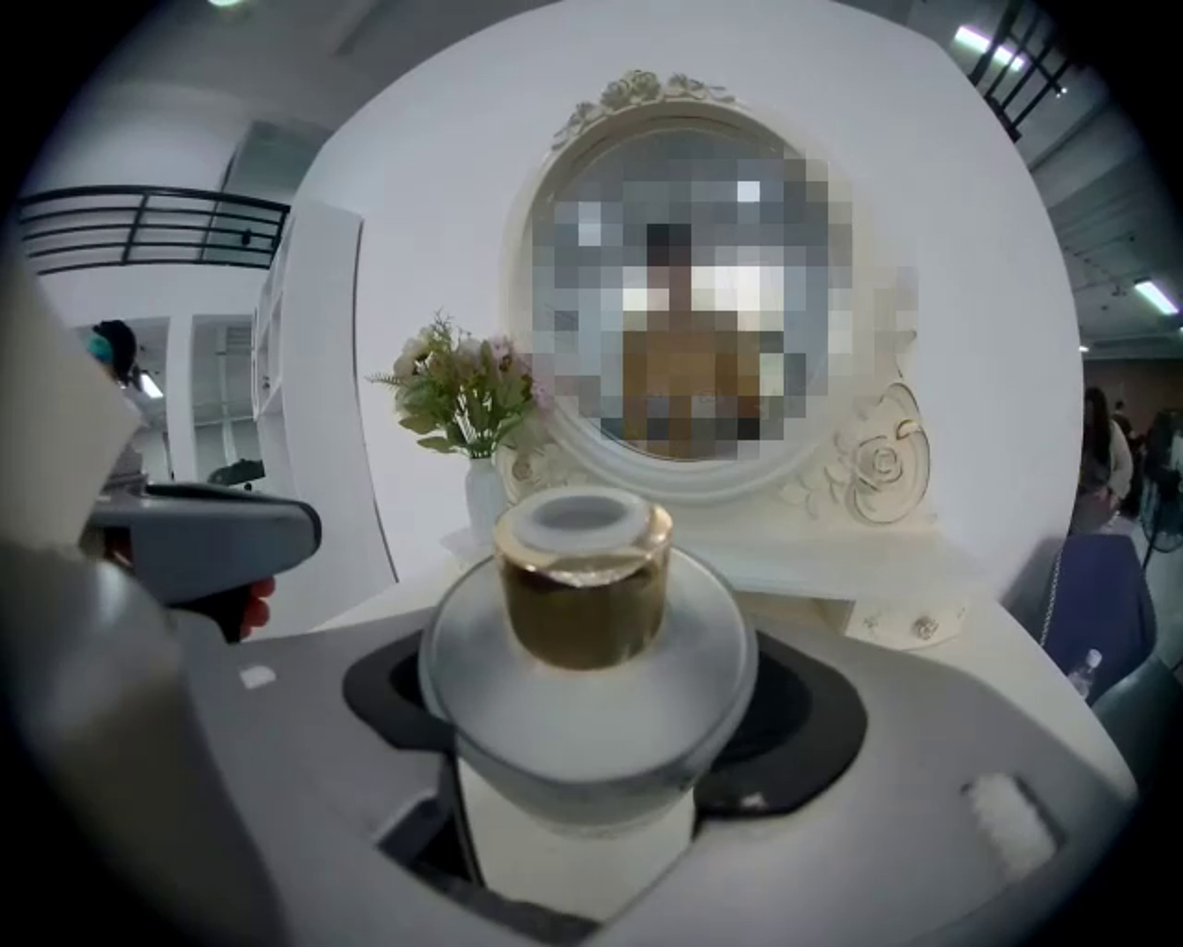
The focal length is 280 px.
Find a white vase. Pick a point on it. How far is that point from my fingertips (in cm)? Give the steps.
Where the fingertips would meet: pixel (577, 600), depth ≈ 10.7 cm
White vase: pixel (487, 498), depth ≈ 37.7 cm
Ahead = object depth − fingertip depth = 37.7 − 10.7 = 27.0 cm
Right of the fingertips ≈ -14.6 cm
Down from the fingertips ≈ -1.1 cm
Total distance = √(ahead² + right² + down²) = √(27.0² + (-14.6)² + (-1.1)²) = 30.7 cm
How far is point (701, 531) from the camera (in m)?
0.37
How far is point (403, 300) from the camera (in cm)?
55.3
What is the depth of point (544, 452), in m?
0.44
